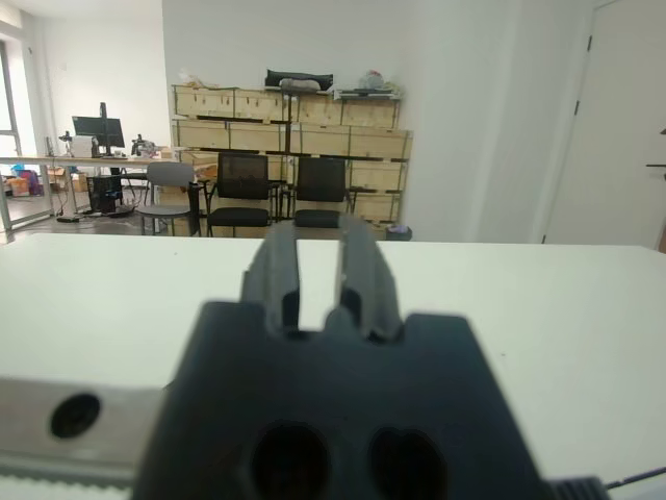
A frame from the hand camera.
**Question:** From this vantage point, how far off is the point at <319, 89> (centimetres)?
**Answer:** It's roughly 277.1 centimetres from the lens.

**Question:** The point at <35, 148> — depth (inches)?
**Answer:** It's roughly 152.7 inches from the lens.

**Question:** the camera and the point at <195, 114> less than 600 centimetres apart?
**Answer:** Yes.

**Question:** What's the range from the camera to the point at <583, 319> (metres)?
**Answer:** Maybe 0.382 metres.

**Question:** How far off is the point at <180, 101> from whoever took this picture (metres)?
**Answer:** Depth: 2.771 metres.

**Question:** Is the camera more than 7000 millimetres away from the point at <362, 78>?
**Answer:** No.

